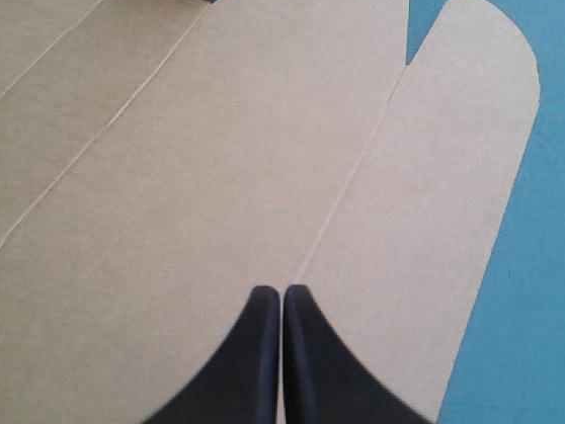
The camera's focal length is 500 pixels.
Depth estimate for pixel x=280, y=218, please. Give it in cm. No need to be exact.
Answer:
33
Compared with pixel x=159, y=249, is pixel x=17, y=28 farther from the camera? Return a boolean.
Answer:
true
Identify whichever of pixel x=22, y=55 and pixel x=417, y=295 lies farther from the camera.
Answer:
pixel x=22, y=55
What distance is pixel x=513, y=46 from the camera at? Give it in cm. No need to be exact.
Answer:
41
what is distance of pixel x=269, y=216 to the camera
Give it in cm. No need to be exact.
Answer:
33
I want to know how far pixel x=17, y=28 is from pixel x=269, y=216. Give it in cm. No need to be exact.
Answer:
28
